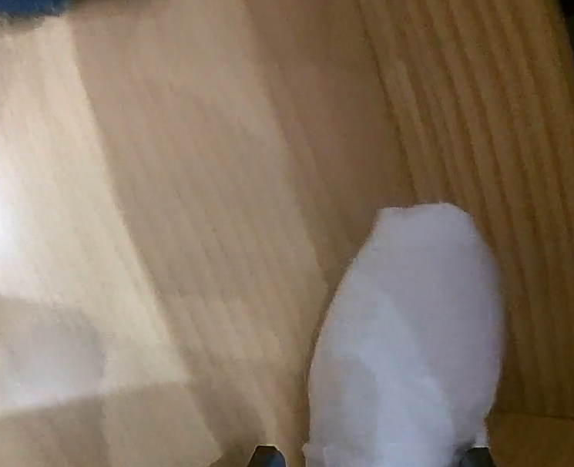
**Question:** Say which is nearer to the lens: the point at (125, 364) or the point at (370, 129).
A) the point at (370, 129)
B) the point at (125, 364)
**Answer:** B)

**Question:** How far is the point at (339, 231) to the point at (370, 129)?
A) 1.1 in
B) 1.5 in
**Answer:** B)

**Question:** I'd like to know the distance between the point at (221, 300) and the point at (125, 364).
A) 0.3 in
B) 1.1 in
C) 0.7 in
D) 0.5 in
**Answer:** B)

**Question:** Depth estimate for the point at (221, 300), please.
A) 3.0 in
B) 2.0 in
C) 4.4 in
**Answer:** C)

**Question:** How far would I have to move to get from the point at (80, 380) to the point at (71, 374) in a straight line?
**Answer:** 0.1 in

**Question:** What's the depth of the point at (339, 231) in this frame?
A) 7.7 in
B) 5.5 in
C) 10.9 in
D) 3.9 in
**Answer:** B)

